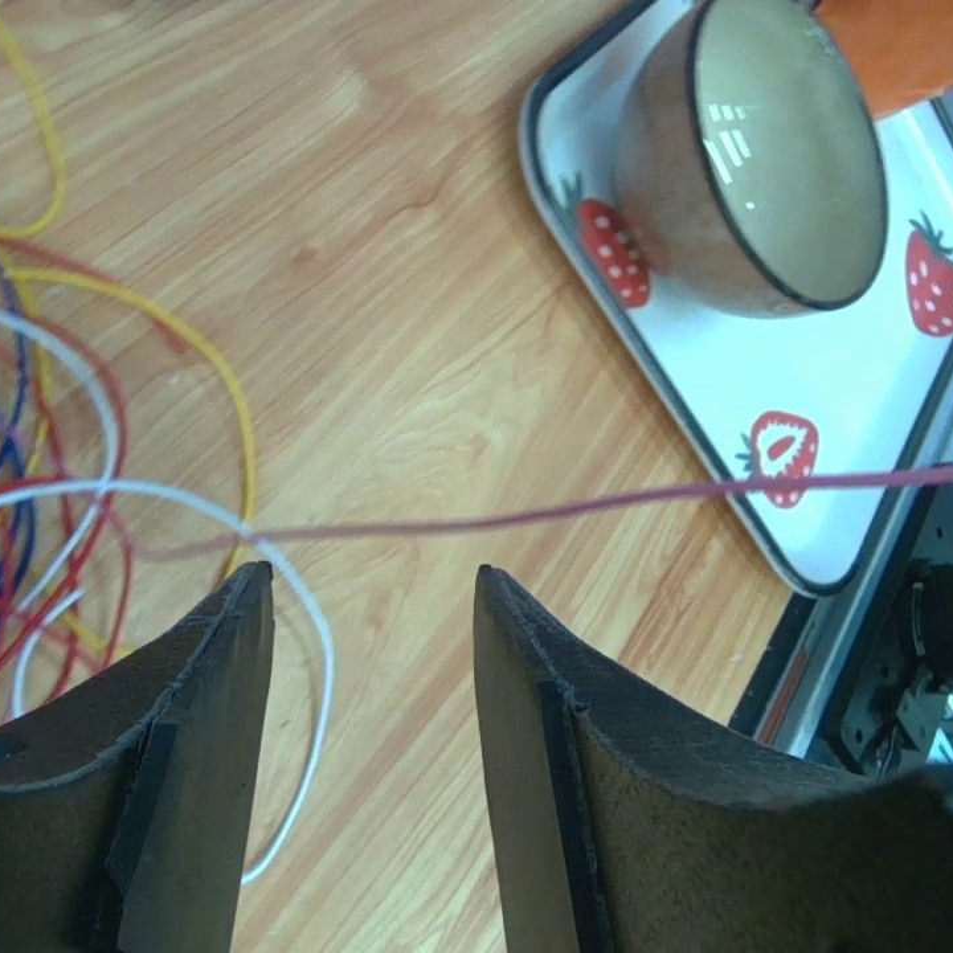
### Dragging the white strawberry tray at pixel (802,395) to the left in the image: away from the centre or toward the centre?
toward the centre

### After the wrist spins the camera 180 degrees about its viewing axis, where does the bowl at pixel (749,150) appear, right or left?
left

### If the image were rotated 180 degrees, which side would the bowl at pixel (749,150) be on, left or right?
left

